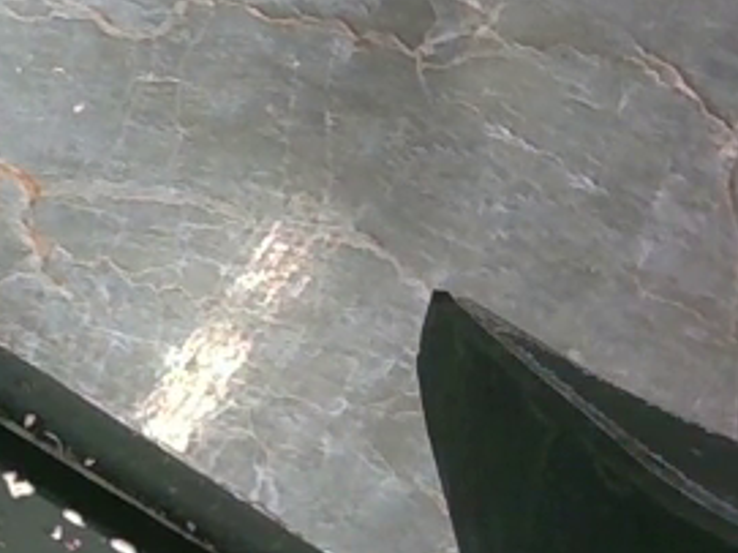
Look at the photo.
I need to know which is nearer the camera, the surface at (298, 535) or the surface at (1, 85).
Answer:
the surface at (1, 85)
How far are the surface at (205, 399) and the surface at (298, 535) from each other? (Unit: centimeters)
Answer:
about 4.5 centimetres
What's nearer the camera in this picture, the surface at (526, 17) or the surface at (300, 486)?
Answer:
the surface at (526, 17)
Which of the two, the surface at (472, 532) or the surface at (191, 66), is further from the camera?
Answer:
the surface at (191, 66)
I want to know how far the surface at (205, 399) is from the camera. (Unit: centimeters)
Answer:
about 29.0 centimetres
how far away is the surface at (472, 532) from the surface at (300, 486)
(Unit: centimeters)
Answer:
about 16.7 centimetres
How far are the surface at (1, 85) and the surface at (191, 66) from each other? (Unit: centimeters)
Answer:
about 4.5 centimetres
